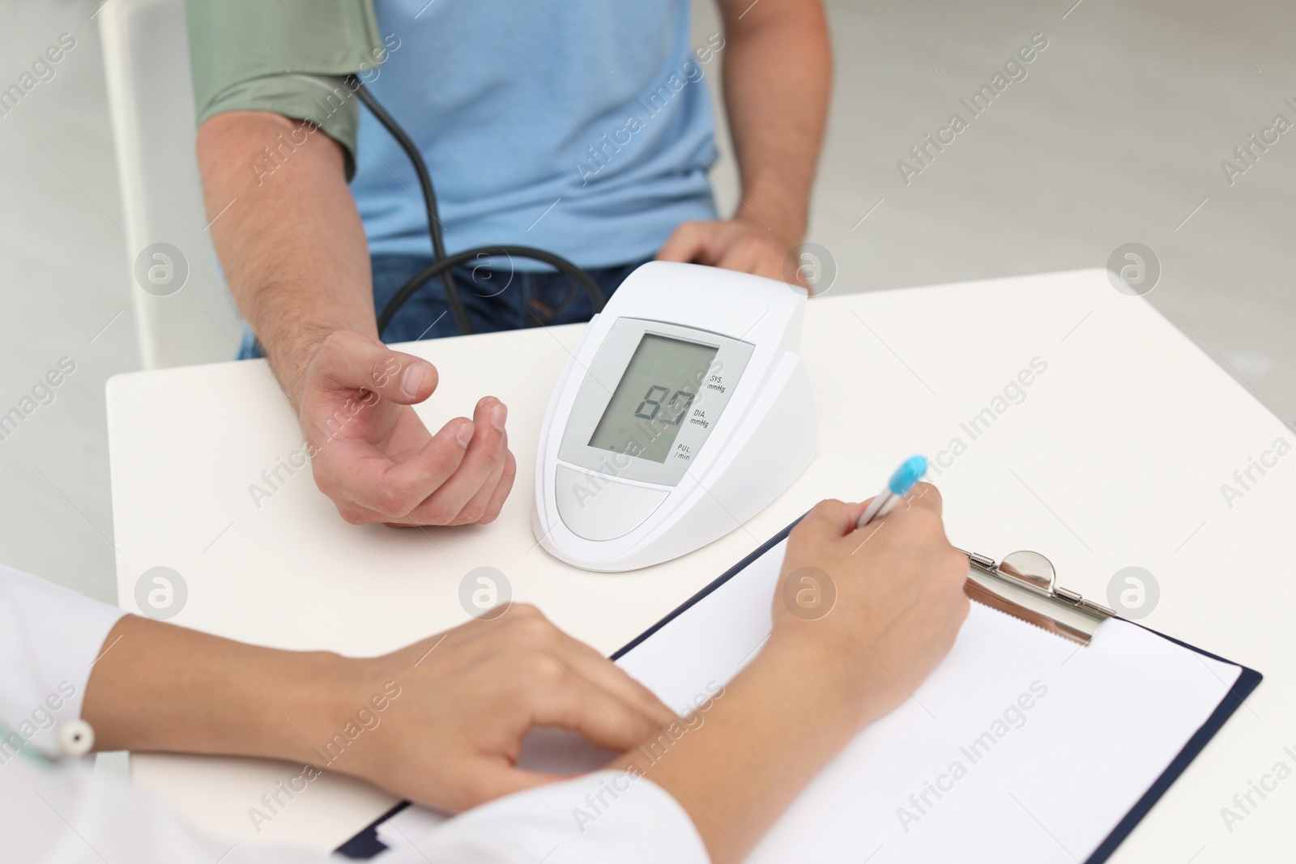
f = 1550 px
From this vantage point, how far off is the black rubber hose at [427, 200]?
96.5 centimeters.
Which object lies further away from the lens, the blue jeans at [476, 298] or the blood pressure monitor at [674, 417]?
The blue jeans.
What's the range from the camera to the metal clipboard clip at [1033, 595]?
69.6 centimeters.
